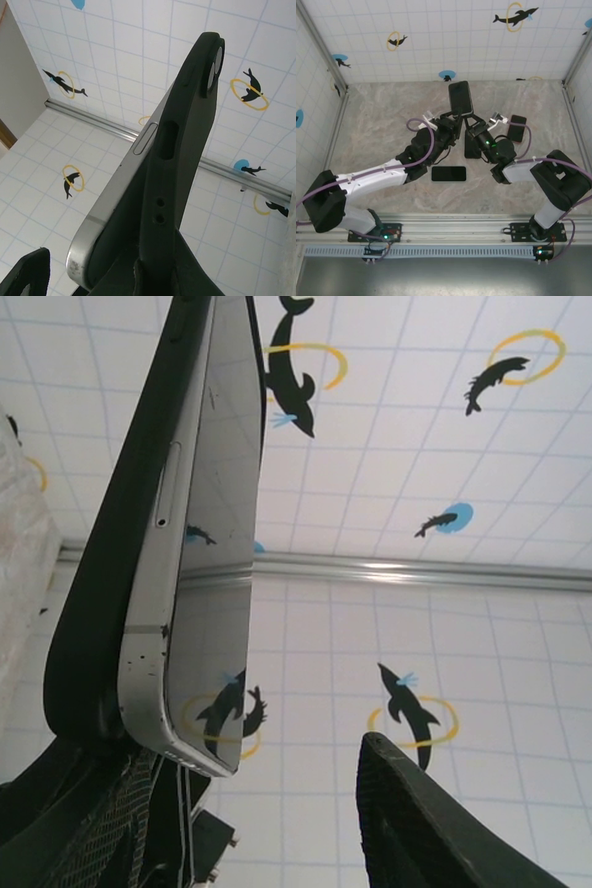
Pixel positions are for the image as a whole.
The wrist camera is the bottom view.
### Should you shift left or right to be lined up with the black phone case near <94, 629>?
Left

